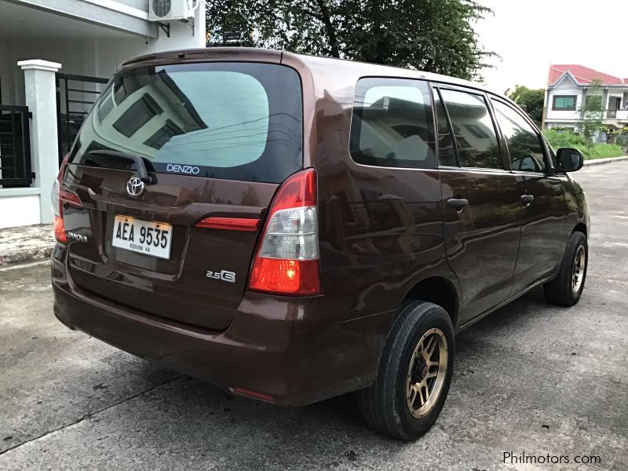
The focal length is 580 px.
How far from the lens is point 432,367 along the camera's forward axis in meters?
2.93

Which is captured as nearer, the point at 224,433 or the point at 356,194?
the point at 356,194

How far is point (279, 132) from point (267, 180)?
0.20 m

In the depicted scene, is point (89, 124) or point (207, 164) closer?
point (207, 164)

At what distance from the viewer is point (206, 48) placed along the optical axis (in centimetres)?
266

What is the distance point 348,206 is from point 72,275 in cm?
145

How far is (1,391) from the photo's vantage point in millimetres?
3166

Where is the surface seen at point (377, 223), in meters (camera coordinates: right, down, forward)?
(0.27, -0.05, 2.44)

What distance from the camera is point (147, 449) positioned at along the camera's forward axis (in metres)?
2.64

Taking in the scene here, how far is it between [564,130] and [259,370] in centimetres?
4513

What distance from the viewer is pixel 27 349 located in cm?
376

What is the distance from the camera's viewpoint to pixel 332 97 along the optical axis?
2.38 meters

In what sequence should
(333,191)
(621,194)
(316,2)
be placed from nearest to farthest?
1. (333,191)
2. (621,194)
3. (316,2)

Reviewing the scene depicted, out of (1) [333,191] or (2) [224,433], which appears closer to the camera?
(1) [333,191]

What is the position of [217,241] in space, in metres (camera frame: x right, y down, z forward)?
(-0.38, 0.02, 2.27)

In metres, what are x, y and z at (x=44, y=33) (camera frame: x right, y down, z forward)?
(-4.89, -3.67, 10.49)

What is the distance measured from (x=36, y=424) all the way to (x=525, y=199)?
310 cm

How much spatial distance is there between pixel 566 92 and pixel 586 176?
41.0m

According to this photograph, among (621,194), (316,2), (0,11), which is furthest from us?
(316,2)

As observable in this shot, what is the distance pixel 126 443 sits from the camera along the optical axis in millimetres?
2686

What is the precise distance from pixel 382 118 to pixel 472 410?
164cm

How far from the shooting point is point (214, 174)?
7.55 ft

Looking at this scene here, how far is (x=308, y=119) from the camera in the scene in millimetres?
2254
